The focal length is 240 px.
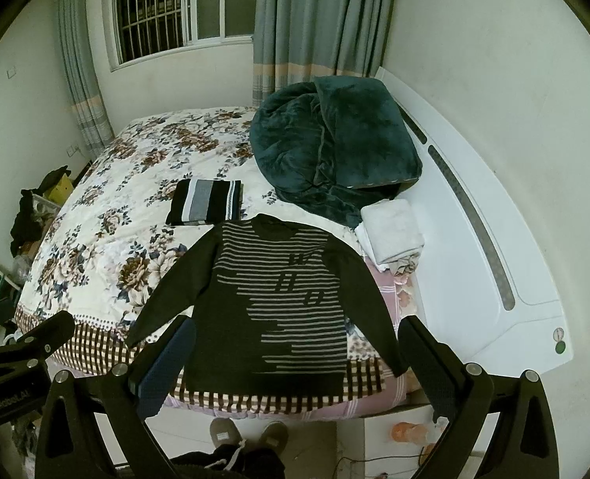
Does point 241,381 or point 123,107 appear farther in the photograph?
point 123,107

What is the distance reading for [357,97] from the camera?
796mm

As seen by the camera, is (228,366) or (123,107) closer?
(228,366)

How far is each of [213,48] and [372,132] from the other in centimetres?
121.6

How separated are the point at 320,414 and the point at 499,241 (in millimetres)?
581

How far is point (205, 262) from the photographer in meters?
0.657

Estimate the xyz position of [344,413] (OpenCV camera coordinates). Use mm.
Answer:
(120, 422, 472)

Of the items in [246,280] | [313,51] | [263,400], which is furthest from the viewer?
[313,51]

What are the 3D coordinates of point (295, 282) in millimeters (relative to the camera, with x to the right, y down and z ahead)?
(0, 116, 649)

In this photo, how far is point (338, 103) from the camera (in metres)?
0.811

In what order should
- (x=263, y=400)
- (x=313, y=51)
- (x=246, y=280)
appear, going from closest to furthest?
(x=263, y=400)
(x=246, y=280)
(x=313, y=51)

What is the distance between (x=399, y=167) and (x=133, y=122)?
1.638m

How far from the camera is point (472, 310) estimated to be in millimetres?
460

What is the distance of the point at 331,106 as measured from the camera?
82.4 centimetres

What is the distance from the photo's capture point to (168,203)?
2.631 ft

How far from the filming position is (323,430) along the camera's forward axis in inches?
27.60

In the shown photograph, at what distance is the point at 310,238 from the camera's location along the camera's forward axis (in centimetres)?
74.4

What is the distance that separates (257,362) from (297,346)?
102mm

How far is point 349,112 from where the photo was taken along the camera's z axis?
2.595 ft

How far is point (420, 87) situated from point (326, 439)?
1428mm

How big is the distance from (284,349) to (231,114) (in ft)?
4.166

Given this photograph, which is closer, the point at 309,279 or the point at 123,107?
the point at 309,279

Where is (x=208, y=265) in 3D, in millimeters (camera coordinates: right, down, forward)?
(-245, 73, 655)
